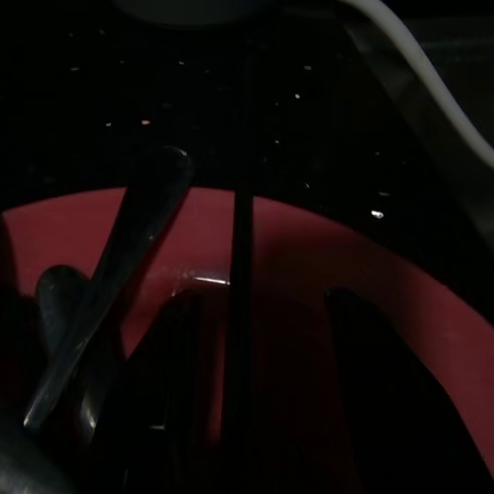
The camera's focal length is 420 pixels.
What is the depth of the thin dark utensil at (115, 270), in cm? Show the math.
True size: about 9.1 cm
Edge pixels: (37, 427), (176, 149)
Apparent size = sqrt((176 - 37)^2 + (427 - 149)^2) = 311 px
Distance = focal length * true size / apparent size = 420 * 9.1 / 311 = 12.3 cm
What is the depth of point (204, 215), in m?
0.137
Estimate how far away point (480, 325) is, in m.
0.108
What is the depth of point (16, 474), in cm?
8.5
